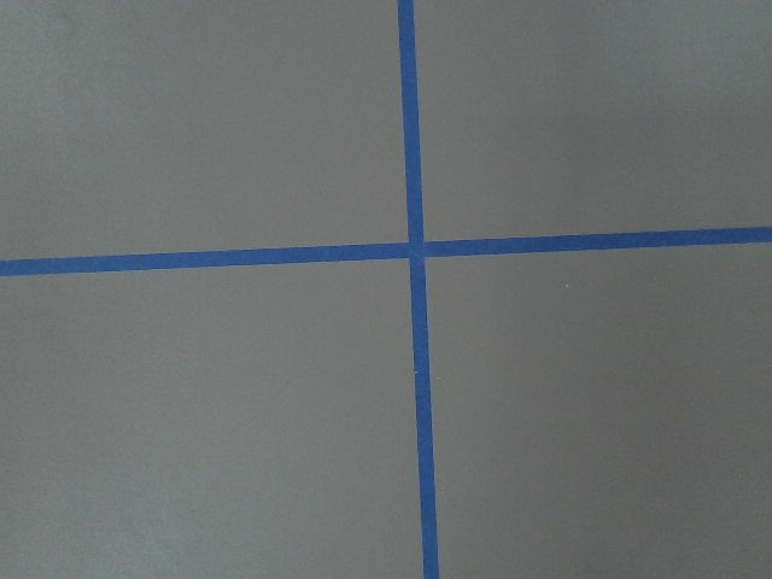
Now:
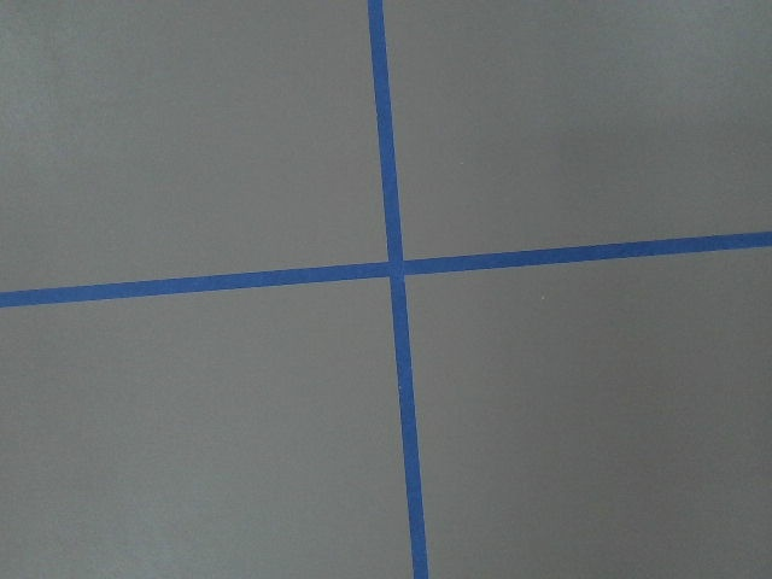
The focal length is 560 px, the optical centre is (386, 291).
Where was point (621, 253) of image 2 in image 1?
[648, 242]
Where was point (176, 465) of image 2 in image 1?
[183, 443]
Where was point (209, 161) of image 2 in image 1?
[225, 130]
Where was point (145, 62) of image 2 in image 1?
[161, 24]
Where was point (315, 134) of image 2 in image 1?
[337, 107]
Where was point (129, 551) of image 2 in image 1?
[133, 530]
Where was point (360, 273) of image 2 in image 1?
[378, 253]
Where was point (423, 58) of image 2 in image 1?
[452, 31]
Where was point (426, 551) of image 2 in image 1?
[436, 538]
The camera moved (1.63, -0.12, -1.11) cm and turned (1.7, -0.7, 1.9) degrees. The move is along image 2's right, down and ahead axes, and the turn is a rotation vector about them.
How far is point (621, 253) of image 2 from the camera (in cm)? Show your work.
Same point in image 1: (648, 242)
Lens distortion: small
Corrected for the turn = (648, 242) rotated by (-1.7, 0.7, -1.9) degrees = (654, 250)
Shift in x = 654 - 621 = 33 px
Pixels from centre = 654 - 386 = 268 px
Depth = (focal length * move right - pixels from centre * move ahead) / shift = (560 * 1.63 - 268 * (-1.11)) / 33 = (912.8 - (-297.48)) / 33 = 1210.28 / 33 = 36.7 cm
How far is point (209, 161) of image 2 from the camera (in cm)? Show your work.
Same point in image 1: (225, 130)
Lens distortion: small
Corrected for the turn = (225, 130) rotated by (-1.7, 0.7, -1.9) degrees = (229, 154)
Shift in x = 229 - 209 = 20 px
Pixels from centre = 229 - 386 = -157 px
Depth = (focal length * move right - pixels from centre * move ahead) / shift = (560 * 1.63 - (-157) * (-1.11)) / 20 = (912.8 - 174.27) / 20 = 738.53 / 20 = 36.9 cm
